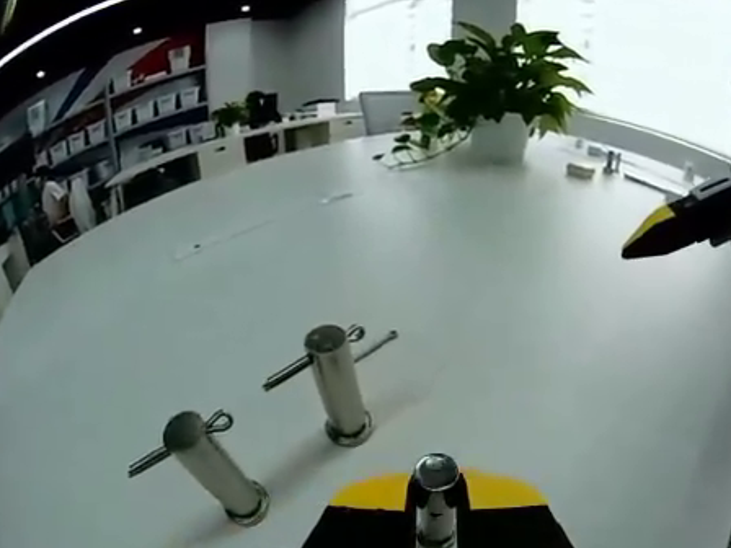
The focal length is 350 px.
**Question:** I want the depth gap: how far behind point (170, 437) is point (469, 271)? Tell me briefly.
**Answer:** Around 208 mm, I think.

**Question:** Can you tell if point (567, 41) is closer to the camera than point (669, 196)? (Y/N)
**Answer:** N

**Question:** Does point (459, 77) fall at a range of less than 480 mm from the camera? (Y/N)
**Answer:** N

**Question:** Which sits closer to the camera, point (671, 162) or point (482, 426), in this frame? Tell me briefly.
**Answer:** Point (482, 426).

